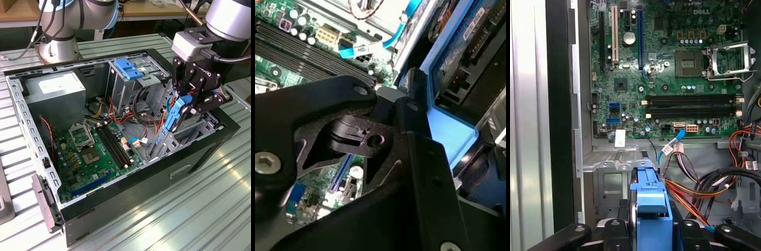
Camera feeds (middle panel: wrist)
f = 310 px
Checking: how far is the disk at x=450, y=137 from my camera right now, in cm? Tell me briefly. The disk at x=450, y=137 has a depth from the camera of 13.7 cm.
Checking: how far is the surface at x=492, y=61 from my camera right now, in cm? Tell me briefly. The surface at x=492, y=61 has a depth from the camera of 13.4 cm.
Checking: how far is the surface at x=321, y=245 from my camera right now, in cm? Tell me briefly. The surface at x=321, y=245 has a depth from the camera of 6.3 cm.
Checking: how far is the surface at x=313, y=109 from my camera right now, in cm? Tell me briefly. The surface at x=313, y=109 has a depth from the camera of 9.2 cm.
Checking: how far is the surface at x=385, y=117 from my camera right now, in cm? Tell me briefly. The surface at x=385, y=117 has a depth from the camera of 11.4 cm.
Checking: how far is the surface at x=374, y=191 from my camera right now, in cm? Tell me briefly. The surface at x=374, y=191 has a depth from the camera of 8.3 cm.
